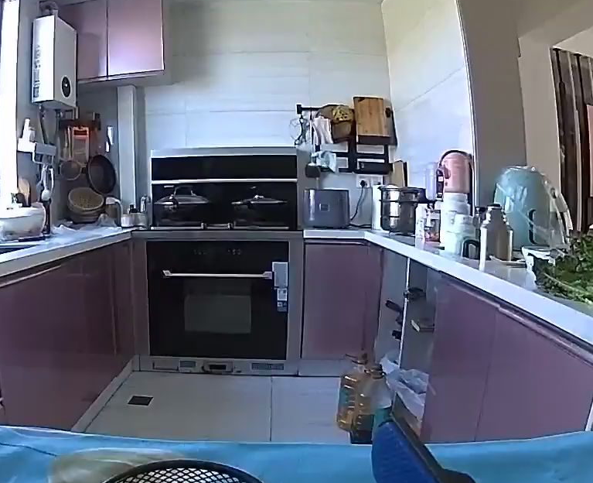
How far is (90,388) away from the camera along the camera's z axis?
1.80 m

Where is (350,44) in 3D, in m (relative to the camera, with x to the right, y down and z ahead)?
(0.413, -1.294, 2.963)

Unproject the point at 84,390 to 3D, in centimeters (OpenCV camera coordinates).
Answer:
(-85.3, 60.9, 173.4)

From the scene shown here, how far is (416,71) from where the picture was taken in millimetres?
2465

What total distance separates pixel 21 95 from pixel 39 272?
136.1cm

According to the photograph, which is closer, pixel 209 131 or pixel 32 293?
pixel 32 293

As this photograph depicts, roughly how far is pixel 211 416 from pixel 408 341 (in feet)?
3.03

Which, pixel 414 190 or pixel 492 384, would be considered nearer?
pixel 492 384

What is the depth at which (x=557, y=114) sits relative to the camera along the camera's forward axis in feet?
10.18

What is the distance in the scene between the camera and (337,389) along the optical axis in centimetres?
238.7

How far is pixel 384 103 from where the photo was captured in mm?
2965

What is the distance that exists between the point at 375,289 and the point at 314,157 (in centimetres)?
93.4

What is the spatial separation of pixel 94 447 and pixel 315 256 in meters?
2.13

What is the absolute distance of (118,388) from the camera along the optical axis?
2.21 metres

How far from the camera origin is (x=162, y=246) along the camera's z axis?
243.2 centimetres

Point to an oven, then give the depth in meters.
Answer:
[219, 294], 2.480 meters

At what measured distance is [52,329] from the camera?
1.46m

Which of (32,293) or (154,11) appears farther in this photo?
(154,11)
